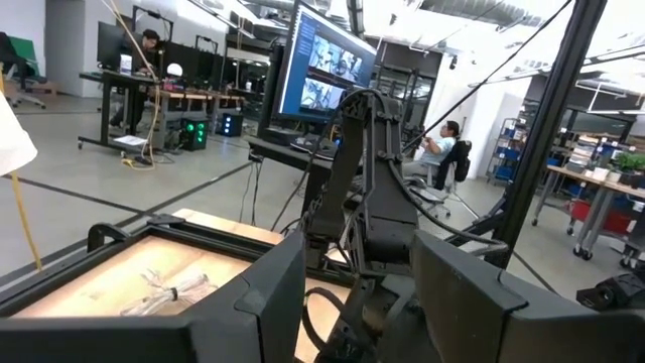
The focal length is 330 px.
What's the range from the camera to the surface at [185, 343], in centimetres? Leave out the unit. 3.6
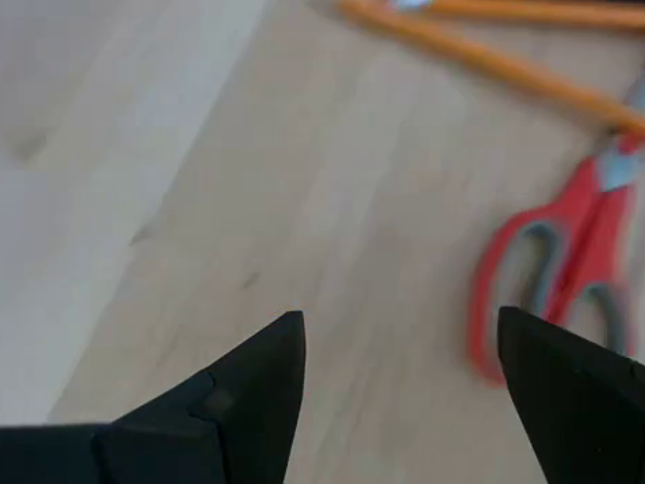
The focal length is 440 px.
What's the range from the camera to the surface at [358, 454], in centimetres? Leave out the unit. 16.8
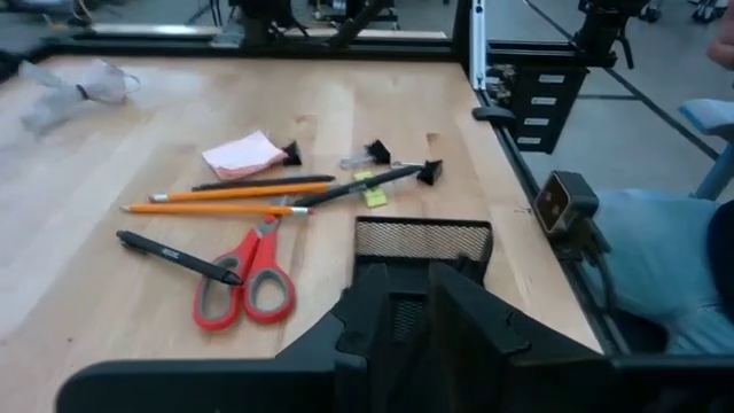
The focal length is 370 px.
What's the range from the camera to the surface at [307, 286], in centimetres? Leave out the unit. 29.7
